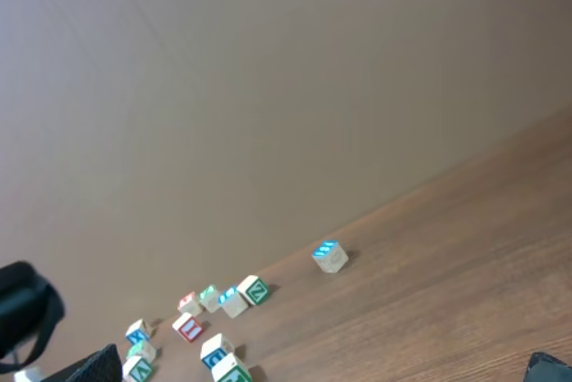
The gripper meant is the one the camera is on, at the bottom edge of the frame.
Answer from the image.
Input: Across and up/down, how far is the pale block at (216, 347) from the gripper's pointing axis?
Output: 128mm to the left, 274mm down.
